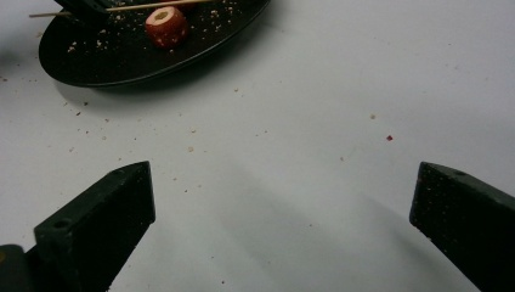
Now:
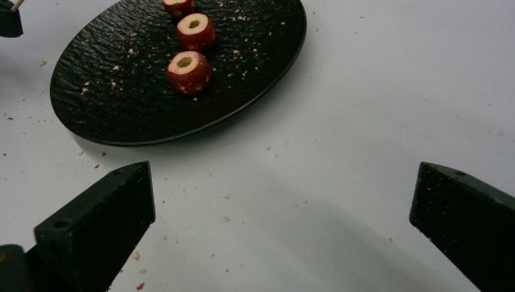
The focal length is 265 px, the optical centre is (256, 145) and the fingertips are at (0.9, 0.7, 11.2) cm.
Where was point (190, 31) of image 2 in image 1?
out of view
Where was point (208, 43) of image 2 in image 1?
[188, 5]
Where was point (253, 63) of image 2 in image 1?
[227, 18]
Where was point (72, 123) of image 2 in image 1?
[55, 72]
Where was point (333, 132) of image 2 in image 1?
[298, 73]
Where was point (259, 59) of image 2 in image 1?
[233, 14]
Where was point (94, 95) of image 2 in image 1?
[79, 52]
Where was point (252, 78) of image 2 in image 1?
[223, 29]
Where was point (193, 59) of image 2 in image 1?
[169, 12]
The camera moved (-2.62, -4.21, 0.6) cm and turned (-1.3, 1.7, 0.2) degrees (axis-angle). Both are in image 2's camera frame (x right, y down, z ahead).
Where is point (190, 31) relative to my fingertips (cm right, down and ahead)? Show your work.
Same point in image 1: out of view, so can't triangulate
Estimated depth ≈ 20.3 cm
Right of the camera ≈ -5.2 cm
Down from the camera ≈ -8.8 cm
From the fingertips = (right, down, depth) − fingertips = (-5.2, -8.8, 20.3) − (0.9, 0.7, 11.2) = (-6.1, -9.5, 9.1) cm
Would the fingertips close on that exact spot? no
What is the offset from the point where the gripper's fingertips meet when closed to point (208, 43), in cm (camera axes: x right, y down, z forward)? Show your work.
Same point in image 1: (188, 5)
Lens distortion: small
Corrected for the turn = (188, 5) rotated by (1.3, -1.7, -0.2) degrees = (178, -4)
Parallax in y = -4 − 43 = -47 px
Pixels from centre = -4 − 145 = -149 px
Depth = (focal length × move down − pixels from centre × move ahead) ÷ parallax = (265 × (-4.21) − (-149) × 0.6) ÷ (-47) = (-1115.65 − (-89.4)) ÷ (-47) = -1026.25 ÷ (-47) = 21.8 cm
Right of the camera = (x − centre x) × depth ÷ focal length = (208 − 256) × 21.8 ÷ 265 = -3.9 cm
Down from the camera = (y − centre y) × depth ÷ focal length = (43 − 145) × 21.8 ÷ 265 = -8.4 cm
From the fingertips = (right, down, depth) − fingertips = (-3.9, -8.4, 21.8) − (0.9, 0.7, 11.2) = (-4.8, -9.1, 10.6) cm
Would the fingertips close on that exact spot? no
